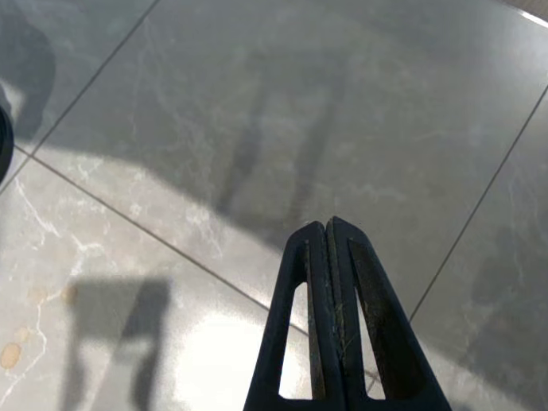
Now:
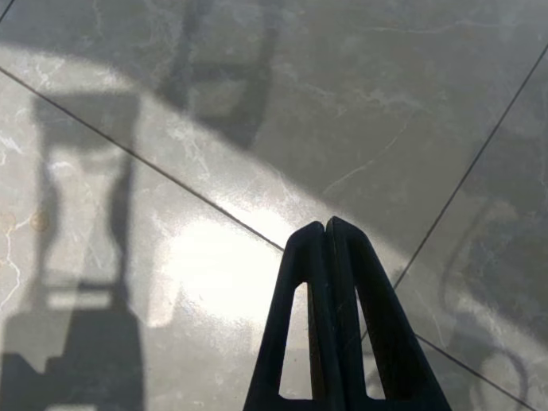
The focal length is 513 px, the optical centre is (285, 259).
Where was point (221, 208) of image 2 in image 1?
[232, 285]
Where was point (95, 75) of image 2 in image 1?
[127, 172]
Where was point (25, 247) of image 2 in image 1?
[54, 318]
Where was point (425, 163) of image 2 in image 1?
[411, 245]
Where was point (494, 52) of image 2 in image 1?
[465, 155]
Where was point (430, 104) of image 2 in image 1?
[413, 197]
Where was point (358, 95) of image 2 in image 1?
[351, 189]
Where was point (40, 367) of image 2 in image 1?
out of view
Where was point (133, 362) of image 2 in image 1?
out of view
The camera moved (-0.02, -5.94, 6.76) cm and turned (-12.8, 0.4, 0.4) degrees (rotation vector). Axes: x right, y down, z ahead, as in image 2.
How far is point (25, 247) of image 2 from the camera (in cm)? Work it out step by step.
Same point in image 1: (54, 318)
Lens distortion: small
With the camera's turn undone = (54, 318) rotated by (12.8, -0.4, -0.4) degrees = (50, 205)
Disparity in y = 205 - 247 = -42 px
Pixels from centre = 205 - 259 = -54 px
Depth = (focal length * move down - pixels from centre * move ahead) / disparity = (513 * (-5.94) - (-54) * 6.76) / (-42) = (-3047.22 - (-365.04)) / (-42) = -2682.18 / (-42) = 63.9 cm
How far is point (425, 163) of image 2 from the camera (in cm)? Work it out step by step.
Same point in image 1: (411, 245)
Lens distortion: small
With the camera's turn undone = (411, 245) rotated by (12.8, -0.4, -0.4) degrees = (411, 127)
Disparity in y = 127 - 163 = -36 px
Pixels from centre = 127 - 259 = -132 px
Depth = (focal length * move down - pixels from centre * move ahead) / disparity = (513 * (-5.94) - (-132) * 6.76) / (-36) = (-3047.22 - (-892.32)) / (-36) = -2154.9 / (-36) = 59.9 cm
